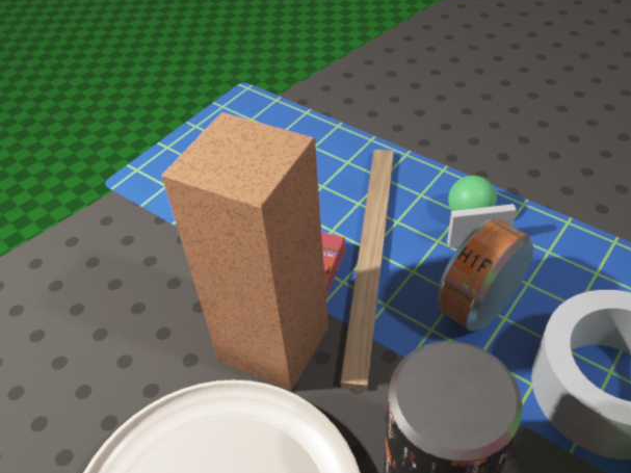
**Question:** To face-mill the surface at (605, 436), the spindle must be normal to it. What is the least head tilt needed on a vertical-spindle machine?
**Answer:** 90°

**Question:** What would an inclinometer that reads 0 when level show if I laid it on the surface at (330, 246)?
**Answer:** 0°

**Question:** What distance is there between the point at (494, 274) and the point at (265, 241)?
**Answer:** 182 millimeters

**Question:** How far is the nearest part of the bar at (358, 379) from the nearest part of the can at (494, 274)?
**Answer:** 52 millimeters

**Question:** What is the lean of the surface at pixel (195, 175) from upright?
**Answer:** 90°

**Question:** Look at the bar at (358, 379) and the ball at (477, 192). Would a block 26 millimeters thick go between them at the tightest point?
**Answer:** yes

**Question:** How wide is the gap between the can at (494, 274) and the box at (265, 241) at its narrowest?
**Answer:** 85 millimeters

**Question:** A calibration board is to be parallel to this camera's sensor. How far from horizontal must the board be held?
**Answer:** 43°

